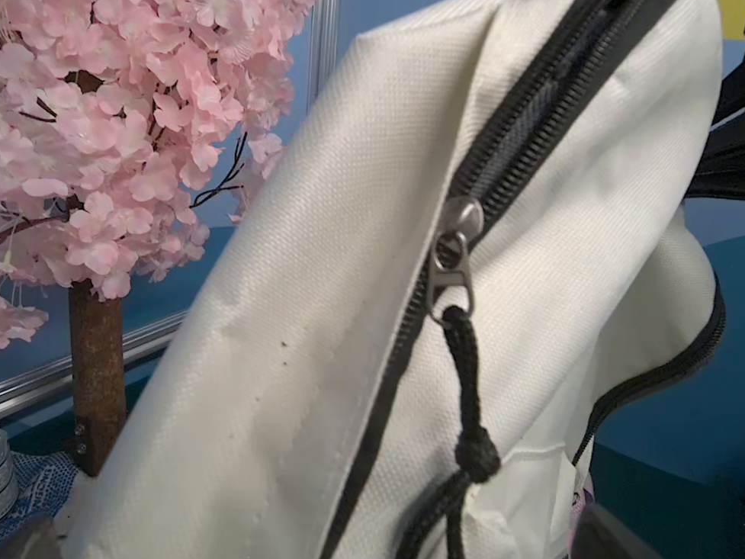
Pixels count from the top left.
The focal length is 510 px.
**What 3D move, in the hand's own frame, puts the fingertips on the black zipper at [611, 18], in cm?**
7.7 centimetres right / 7.0 centimetres up / 7.9 centimetres forward

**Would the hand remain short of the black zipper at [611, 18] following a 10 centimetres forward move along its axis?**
no

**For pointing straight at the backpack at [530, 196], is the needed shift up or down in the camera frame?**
up

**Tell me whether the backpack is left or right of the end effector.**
right

